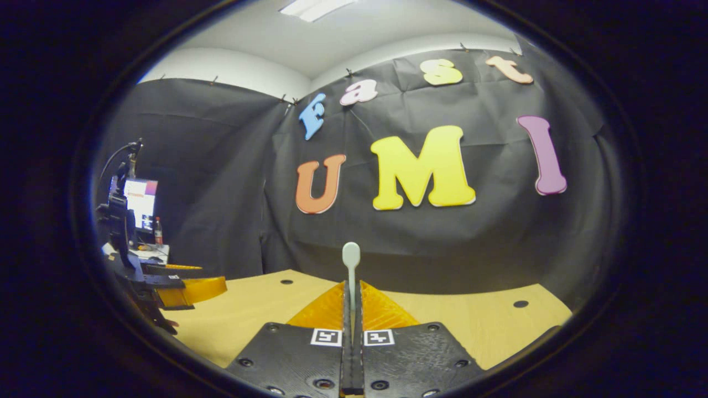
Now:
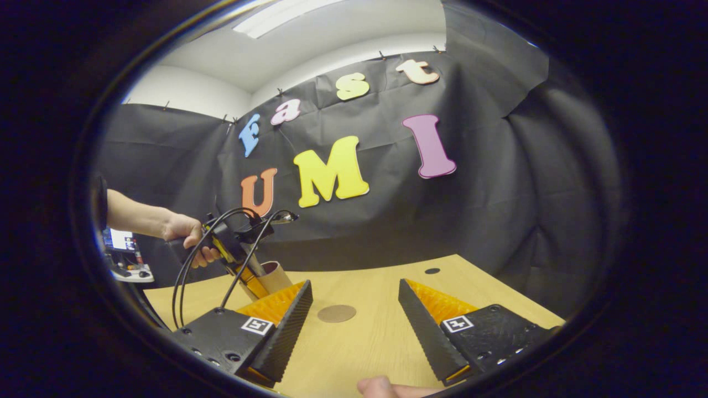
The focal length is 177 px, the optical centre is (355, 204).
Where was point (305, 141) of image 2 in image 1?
[387, 126]
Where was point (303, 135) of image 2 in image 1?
[385, 119]
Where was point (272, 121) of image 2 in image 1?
[341, 102]
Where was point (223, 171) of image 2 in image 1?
[277, 153]
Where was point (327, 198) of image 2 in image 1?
[416, 202]
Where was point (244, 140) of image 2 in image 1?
[306, 121]
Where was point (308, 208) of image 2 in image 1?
[386, 212]
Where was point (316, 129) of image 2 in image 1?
[401, 113]
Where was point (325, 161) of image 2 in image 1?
[416, 153]
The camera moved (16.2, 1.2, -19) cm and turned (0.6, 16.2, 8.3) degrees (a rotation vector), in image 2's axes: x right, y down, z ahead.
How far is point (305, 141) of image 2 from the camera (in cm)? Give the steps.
Match in image 1: (387, 126)
Lens distortion: too large to triangulate
Depth: about 88.4 cm
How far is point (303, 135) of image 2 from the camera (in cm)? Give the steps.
Match in image 1: (385, 119)
Lens distortion: too large to triangulate
Depth: about 89.6 cm
